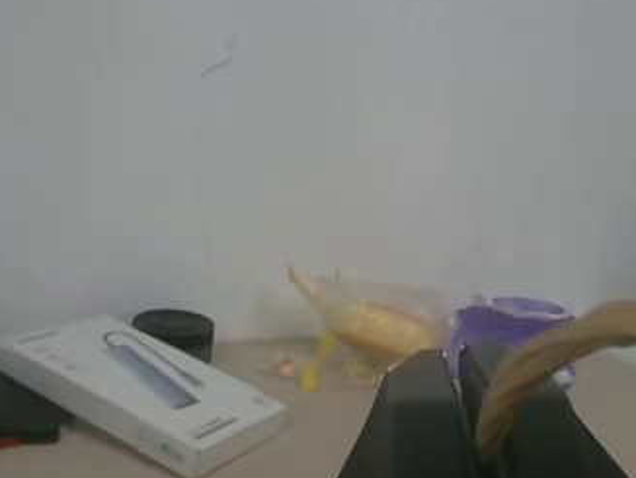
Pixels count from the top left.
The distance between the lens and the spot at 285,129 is 68 cm.
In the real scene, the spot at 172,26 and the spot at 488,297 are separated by 44 cm, point to point.
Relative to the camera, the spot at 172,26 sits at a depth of 61 cm.
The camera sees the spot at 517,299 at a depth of 73 cm.
